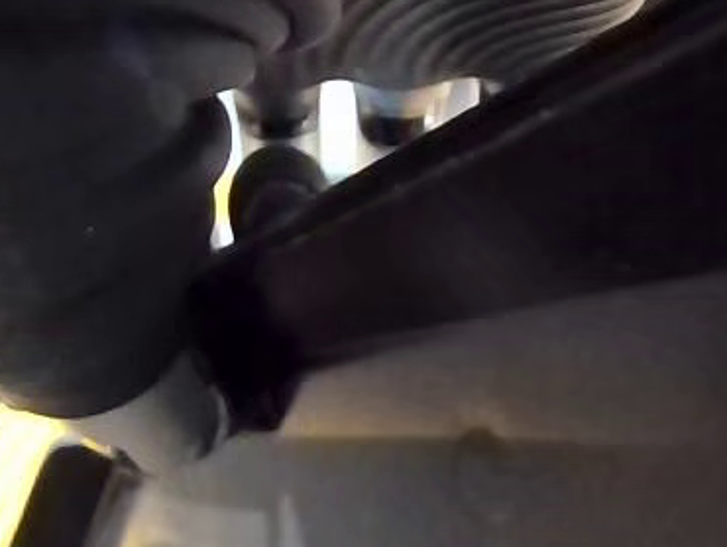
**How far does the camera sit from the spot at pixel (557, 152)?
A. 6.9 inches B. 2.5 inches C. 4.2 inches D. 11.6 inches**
B. 2.5 inches

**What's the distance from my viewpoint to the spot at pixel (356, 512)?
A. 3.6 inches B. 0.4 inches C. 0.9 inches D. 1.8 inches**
A. 3.6 inches

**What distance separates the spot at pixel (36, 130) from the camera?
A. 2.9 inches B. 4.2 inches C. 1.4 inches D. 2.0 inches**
D. 2.0 inches

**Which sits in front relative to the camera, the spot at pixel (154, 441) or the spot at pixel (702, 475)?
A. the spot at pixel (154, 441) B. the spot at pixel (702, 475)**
B. the spot at pixel (702, 475)

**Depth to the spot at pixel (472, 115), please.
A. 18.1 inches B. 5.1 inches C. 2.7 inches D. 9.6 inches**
C. 2.7 inches

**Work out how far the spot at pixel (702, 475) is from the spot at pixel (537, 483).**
0.7 inches

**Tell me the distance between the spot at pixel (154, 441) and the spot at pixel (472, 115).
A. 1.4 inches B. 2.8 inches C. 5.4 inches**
B. 2.8 inches

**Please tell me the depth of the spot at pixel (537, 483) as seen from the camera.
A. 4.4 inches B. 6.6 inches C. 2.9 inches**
C. 2.9 inches

